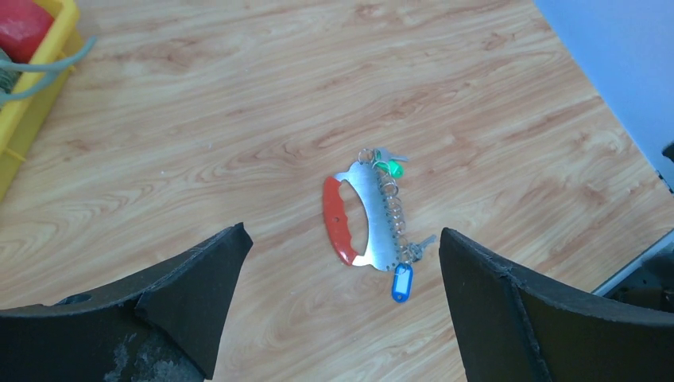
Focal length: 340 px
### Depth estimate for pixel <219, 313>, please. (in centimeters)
12.2

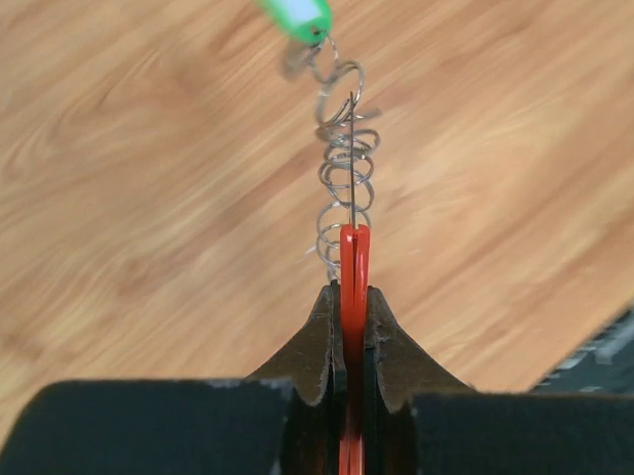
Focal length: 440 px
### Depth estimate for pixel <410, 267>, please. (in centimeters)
33.8

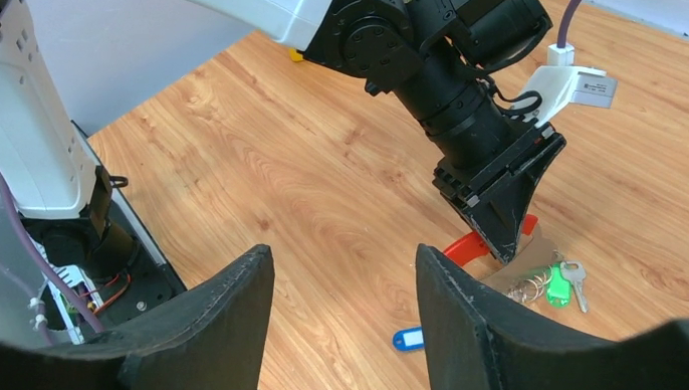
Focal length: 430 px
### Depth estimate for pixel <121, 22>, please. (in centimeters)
66.7

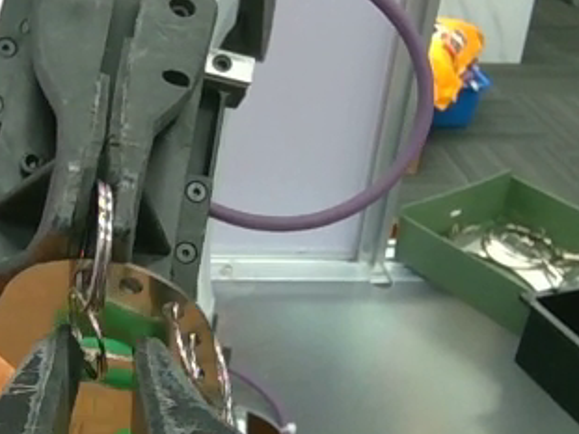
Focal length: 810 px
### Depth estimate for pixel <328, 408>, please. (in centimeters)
75.7

